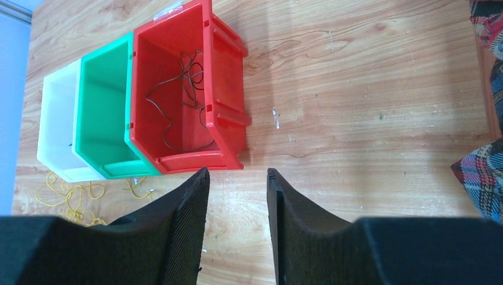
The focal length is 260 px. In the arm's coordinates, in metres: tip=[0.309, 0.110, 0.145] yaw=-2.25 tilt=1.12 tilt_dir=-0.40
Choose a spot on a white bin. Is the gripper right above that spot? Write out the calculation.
White bin: pixel (56, 157)
Going straight down, the gripper lands at: (309, 179)
Offset right in the picture: about -0.417 m
Offset up in the picture: about 0.042 m
Picture right, in the arm's axes = (cos(yaw), sin(yaw)) = (cos(-2.25), sin(-2.25)) = (-0.628, -0.778)
Picture up, in the arm's axes = (-sin(yaw), cos(yaw)) = (0.778, -0.628)
Move = offset right * picture right + offset up * picture up = -0.417 * (-0.628, -0.778) + 0.042 * (0.778, -0.628) = (0.295, 0.298) m
Target = tip + move = (0.309, 0.110) + (0.295, 0.298) = (0.604, 0.408) m
Distance to move = sqrt(0.295^2 + 0.298^2) = 0.419 m
Lined up (within 0.02 m)? 0.419 >= 0.02, so no
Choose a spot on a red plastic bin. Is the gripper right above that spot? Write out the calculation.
Red plastic bin: pixel (189, 31)
Going straight down, the gripper lands at: (309, 179)
Offset right in the picture: about -0.121 m
Offset up in the picture: about 0.177 m
Picture right, in the arm's axes = (cos(yaw), sin(yaw)) = (cos(-2.25), sin(-2.25)) = (-0.628, -0.778)
Picture up, in the arm's axes = (-sin(yaw), cos(yaw)) = (0.778, -0.628)
Move = offset right * picture right + offset up * picture up = -0.121 * (-0.628, -0.778) + 0.177 * (0.778, -0.628) = (0.214, -0.017) m
Target = tip + move = (0.309, 0.110) + (0.214, -0.017) = (0.523, 0.093) m
Distance to move = sqrt(0.214^2 + (-0.017)^2) = 0.215 m
Lined up (within 0.02 m)? 0.215 >= 0.02, so no
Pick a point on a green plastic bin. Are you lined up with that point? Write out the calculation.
Green plastic bin: pixel (104, 145)
Going straight down, the gripper lands at: (309, 179)
Offset right in the picture: about -0.296 m
Offset up in the picture: about 0.053 m
Picture right, in the arm's axes = (cos(yaw), sin(yaw)) = (cos(-2.25), sin(-2.25)) = (-0.628, -0.778)
Picture up, in the arm's axes = (-sin(yaw), cos(yaw)) = (0.778, -0.628)
Move = offset right * picture right + offset up * picture up = -0.296 * (-0.628, -0.778) + 0.053 * (0.778, -0.628) = (0.227, 0.197) m
Target = tip + move = (0.309, 0.110) + (0.227, 0.197) = (0.536, 0.307) m
Distance to move = sqrt(0.227^2 + 0.197^2) = 0.301 m
Lined up (within 0.02 m)? 0.301 >= 0.02, so no
